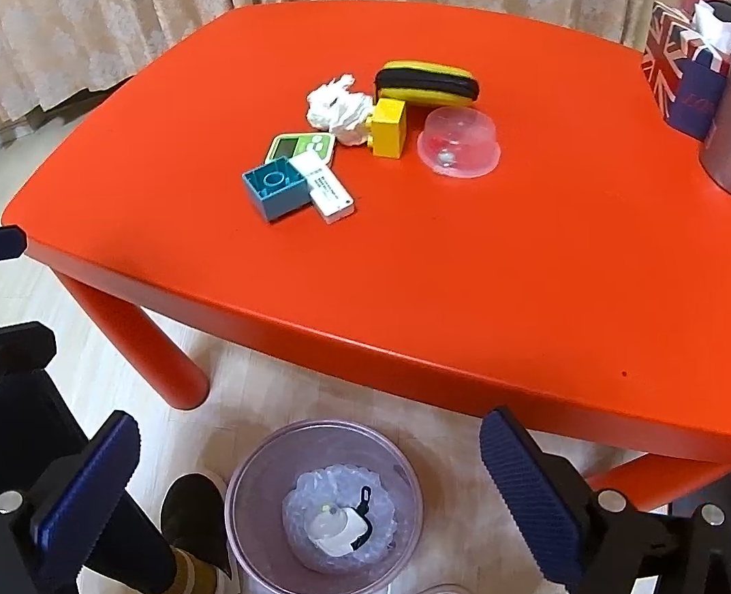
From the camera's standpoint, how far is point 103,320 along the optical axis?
1.472 ft

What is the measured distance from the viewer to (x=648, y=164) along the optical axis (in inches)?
11.04

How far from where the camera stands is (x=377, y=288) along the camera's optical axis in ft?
0.738

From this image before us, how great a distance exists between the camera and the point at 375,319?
214 millimetres

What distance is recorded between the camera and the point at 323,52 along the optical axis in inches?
15.83

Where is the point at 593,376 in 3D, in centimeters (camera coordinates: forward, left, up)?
(18.9, -11.8, -3.9)

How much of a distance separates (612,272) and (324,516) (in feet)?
1.617

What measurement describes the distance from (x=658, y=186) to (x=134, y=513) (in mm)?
549

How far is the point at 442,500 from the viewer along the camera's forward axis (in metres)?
0.588

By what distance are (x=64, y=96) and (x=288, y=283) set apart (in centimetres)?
169.0

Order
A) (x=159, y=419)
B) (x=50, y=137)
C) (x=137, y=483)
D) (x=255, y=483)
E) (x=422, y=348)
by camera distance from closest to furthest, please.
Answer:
(x=422, y=348) → (x=255, y=483) → (x=137, y=483) → (x=159, y=419) → (x=50, y=137)

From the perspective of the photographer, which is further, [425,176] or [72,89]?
[72,89]

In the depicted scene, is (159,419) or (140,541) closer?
(140,541)

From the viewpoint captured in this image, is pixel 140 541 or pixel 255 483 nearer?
pixel 140 541

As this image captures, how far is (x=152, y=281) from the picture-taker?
0.236 m

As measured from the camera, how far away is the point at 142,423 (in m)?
0.665

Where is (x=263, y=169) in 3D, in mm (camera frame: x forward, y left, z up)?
(255, 64, 82)

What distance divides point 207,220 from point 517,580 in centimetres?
64.2

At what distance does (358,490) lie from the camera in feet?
1.795

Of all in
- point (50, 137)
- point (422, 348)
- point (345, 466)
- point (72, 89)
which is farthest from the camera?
point (50, 137)

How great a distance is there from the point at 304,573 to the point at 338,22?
0.732 meters

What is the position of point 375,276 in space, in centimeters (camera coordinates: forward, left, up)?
(22.9, -0.6, 1.1)

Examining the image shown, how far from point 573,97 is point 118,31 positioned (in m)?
1.440
